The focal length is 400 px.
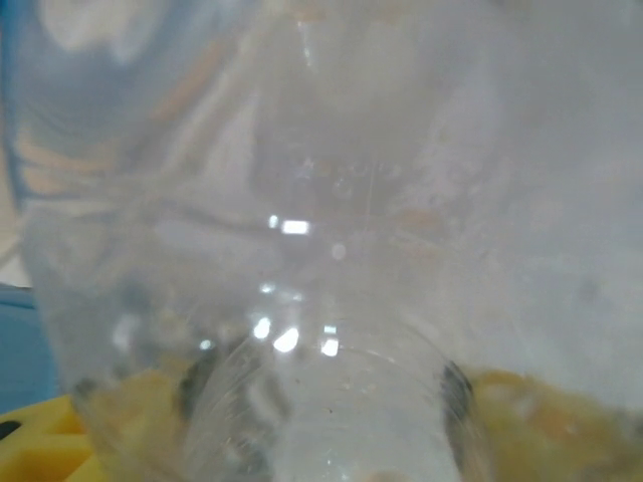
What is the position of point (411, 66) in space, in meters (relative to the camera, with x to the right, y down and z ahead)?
(0.061, -0.115, 0.259)

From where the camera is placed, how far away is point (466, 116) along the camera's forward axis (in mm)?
238

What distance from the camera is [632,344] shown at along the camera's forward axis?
189 mm

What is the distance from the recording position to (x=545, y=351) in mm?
206

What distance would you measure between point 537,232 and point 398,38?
156 mm

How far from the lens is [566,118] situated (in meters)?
0.213

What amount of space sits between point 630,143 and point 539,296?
0.090 metres

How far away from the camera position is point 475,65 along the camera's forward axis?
0.782 ft

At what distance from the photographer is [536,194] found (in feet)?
0.709

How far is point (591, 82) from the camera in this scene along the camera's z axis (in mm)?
209

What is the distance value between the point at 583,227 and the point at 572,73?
0.085 metres

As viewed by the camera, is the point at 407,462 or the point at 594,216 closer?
the point at 407,462

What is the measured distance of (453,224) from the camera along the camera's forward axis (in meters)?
0.239

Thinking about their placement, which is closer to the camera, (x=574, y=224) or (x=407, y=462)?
(x=407, y=462)

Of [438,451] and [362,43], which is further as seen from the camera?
[362,43]

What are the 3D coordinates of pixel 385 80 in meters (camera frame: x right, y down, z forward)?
(0.045, -0.110, 0.269)

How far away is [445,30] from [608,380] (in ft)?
0.720
